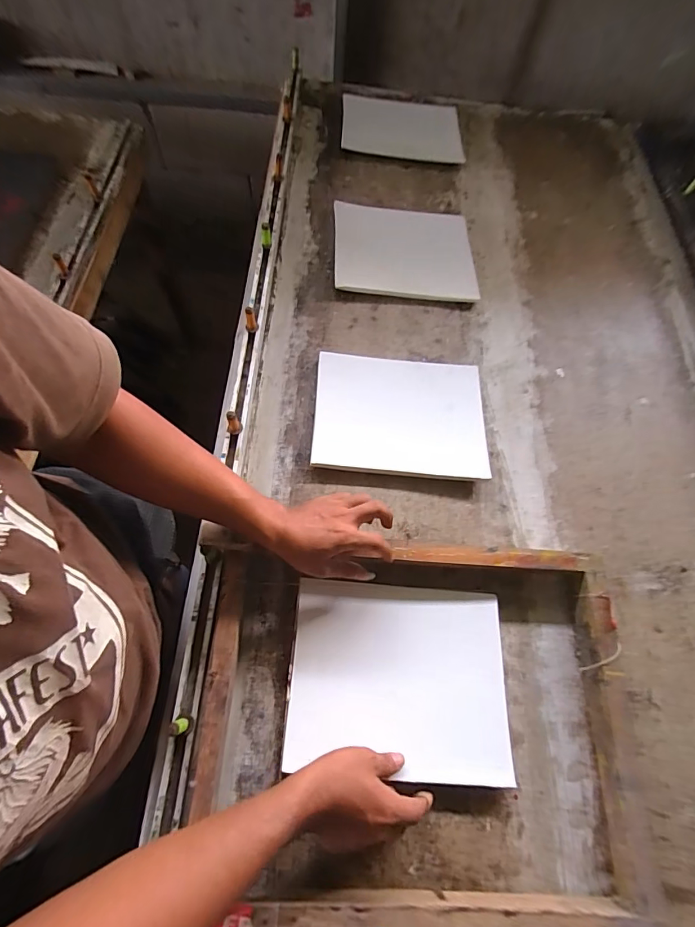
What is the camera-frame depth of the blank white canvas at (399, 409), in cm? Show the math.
Edge pixels: (314, 410), (484, 424)
Actual span across the line of sight: about 27.6 cm
Apparent span = sqrt((484 - 314)^2 + (424 - 410)^2) = 171 px
Focal length: about 430 px
Depth = focal length * actual span / apparent span = 430 * 27.6 / 171 = 69.4 cm
